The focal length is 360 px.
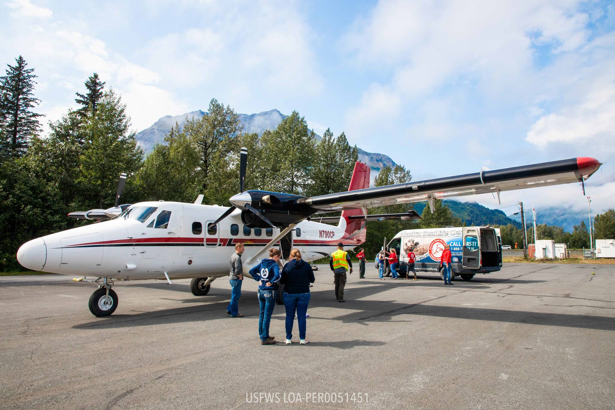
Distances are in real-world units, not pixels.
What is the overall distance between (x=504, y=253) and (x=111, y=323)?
71.3 metres

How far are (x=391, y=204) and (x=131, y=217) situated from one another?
7164mm

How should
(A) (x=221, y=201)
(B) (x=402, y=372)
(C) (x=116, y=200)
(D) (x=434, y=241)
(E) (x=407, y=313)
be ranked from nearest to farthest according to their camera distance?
(B) (x=402, y=372)
(E) (x=407, y=313)
(C) (x=116, y=200)
(D) (x=434, y=241)
(A) (x=221, y=201)

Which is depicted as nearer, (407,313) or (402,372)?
(402,372)

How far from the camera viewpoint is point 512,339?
6.45 metres

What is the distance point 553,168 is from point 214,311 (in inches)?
334

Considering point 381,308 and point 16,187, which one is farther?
point 16,187

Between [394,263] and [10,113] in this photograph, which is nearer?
[394,263]

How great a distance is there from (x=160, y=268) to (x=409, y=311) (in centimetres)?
661

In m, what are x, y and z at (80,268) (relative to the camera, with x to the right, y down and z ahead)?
(-5.02, 1.41, 7.89)

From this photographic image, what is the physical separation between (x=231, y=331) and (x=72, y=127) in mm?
31159

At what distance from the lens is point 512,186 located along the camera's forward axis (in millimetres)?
8422

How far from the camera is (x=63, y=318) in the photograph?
8.24 m

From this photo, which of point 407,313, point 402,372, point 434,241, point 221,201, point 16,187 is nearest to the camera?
point 402,372

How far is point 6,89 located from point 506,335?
160 ft

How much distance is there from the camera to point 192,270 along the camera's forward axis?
1012 centimetres

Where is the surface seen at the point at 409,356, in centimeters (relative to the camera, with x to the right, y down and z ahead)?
(155, 230, 539)

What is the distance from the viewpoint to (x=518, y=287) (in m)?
14.9

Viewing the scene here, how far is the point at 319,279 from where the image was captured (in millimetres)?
19656

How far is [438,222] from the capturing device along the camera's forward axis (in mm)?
61719

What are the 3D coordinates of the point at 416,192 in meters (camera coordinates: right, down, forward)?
(2.73, -0.32, 8.95)

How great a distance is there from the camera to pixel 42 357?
211 inches

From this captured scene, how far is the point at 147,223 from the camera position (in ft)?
30.1
